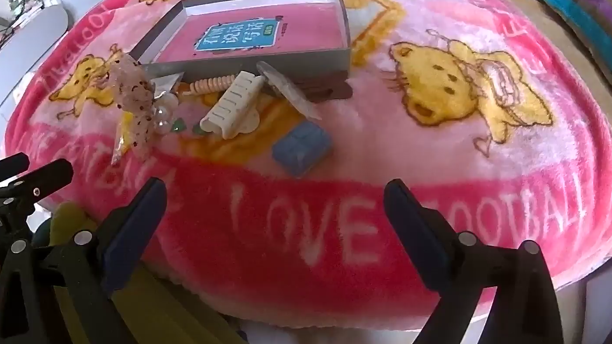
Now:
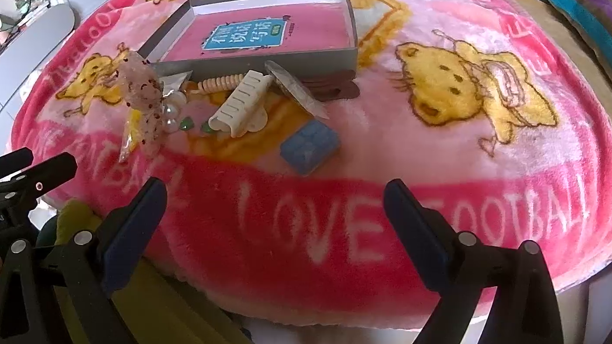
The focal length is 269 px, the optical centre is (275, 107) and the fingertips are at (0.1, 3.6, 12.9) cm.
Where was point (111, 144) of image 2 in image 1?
[103, 146]
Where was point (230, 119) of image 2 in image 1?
[222, 121]
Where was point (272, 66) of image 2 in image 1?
[264, 67]
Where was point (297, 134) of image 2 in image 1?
[289, 136]
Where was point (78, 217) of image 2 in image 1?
[72, 220]
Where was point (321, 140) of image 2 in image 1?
[314, 141]
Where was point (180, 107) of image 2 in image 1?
[171, 109]
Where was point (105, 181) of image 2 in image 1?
[97, 183]
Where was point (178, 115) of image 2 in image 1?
[170, 116]
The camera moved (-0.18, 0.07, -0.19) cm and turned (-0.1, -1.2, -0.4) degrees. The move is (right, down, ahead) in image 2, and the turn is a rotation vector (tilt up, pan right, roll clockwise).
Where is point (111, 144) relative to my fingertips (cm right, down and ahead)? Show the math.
In image 1: (103, 146)
Lens distortion: too large to triangulate
Estimated depth ≈ 27.3 cm
Right of the camera ≈ -19.4 cm
Down from the camera ≈ 4.4 cm
From the fingertips = (right, down, depth) − fingertips = (-19.4, 4.4, 27.3) − (0.1, 3.6, 12.9) = (-19.5, 0.8, 14.4) cm
Would the fingertips close on that exact spot? no
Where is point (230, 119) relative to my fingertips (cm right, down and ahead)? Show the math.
In image 1: (222, 121)
Lens distortion: small
Without the rotation = (222, 121) rotated by (0.1, 1.2, 0.4) degrees = (228, 120)
Parallax in x = 228 − 230 = -2 px, too small to triangulate
Estimated depth ≈ 23.7 cm
Right of the camera = (x − centre x) × depth / focal length = (230 − 275) × 23.7 / 269 = -4.0 cm
Down from the camera = (y − centre y) × depth / focal length = (119 − 107) × 23.7 / 269 = 1.1 cm
From the fingertips = (right, down, depth) − fingertips = (-4.0, 1.1, 23.7) − (0.1, 3.6, 12.9) = (-4.1, -2.5, 10.8) cm
Would the fingertips close on that exact spot? no
